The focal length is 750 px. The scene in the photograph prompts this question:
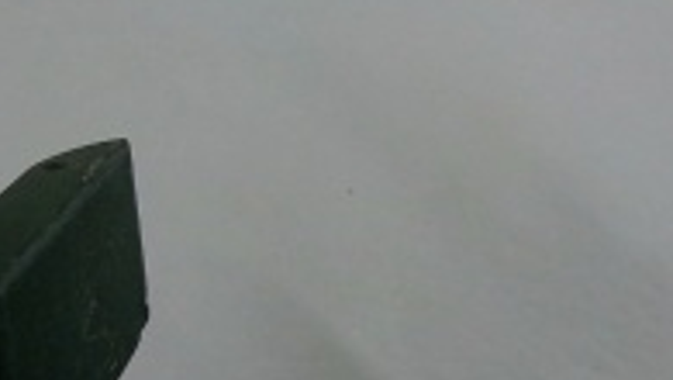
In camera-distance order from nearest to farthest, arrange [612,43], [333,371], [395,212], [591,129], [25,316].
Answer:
[25,316], [333,371], [395,212], [591,129], [612,43]

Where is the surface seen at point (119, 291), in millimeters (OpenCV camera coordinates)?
(-27, 13, 94)

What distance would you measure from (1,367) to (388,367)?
9.8cm

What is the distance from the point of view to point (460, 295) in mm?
168

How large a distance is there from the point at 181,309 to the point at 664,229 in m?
0.119

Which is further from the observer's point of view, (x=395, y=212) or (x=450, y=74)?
(x=450, y=74)

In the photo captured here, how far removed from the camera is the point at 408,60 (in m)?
0.208

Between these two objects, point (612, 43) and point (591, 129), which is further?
point (612, 43)

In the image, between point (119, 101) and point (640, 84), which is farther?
point (640, 84)

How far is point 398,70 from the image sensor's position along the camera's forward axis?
0.673ft

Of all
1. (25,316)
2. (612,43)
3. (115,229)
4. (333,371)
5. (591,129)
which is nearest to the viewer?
(25,316)

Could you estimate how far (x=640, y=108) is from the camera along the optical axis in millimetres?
209

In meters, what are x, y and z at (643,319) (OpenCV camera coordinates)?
(0.071, 0.030, 0.170)

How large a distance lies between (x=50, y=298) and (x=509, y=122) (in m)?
0.147

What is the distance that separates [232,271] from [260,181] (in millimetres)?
25

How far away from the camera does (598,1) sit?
0.766 feet

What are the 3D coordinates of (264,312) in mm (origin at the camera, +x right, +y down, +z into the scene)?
(-15, 26, 160)

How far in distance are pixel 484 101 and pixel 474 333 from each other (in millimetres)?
69

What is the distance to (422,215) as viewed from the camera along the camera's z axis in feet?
0.587

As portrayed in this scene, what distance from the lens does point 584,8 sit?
23.0 cm

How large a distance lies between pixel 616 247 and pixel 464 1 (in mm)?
89

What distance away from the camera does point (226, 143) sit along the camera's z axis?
0.604 ft

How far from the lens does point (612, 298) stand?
0.564ft
